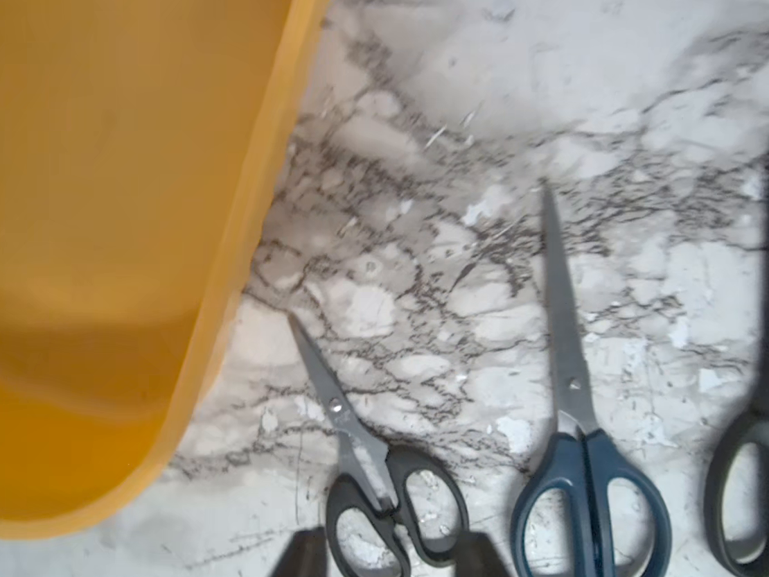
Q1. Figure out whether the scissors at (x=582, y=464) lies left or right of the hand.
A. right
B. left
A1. A.

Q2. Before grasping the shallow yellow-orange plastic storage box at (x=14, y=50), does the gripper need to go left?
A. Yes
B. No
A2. A.

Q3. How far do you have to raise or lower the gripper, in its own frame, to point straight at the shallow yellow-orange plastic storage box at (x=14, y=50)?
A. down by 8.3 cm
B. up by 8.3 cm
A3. B.

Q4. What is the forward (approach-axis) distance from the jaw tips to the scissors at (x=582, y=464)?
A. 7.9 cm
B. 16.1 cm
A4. A.

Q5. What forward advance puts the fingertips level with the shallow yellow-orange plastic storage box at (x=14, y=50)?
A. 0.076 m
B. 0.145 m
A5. B.

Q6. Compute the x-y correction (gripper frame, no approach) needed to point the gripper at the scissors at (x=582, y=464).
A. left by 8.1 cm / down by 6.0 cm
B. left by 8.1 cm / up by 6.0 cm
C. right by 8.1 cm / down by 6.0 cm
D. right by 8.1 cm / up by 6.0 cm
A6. C.

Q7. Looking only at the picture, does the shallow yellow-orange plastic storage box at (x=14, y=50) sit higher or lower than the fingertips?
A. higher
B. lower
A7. A.

